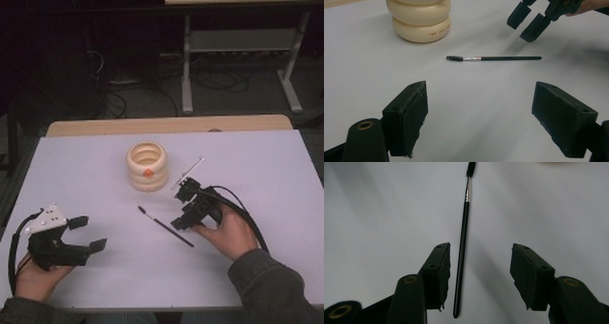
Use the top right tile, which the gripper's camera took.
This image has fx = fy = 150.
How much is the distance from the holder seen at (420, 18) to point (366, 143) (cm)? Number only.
21.8

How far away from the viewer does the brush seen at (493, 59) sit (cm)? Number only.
26.4

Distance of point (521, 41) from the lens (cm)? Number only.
31.6

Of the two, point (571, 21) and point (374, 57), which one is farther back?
point (571, 21)

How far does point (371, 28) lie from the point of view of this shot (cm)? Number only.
28.4

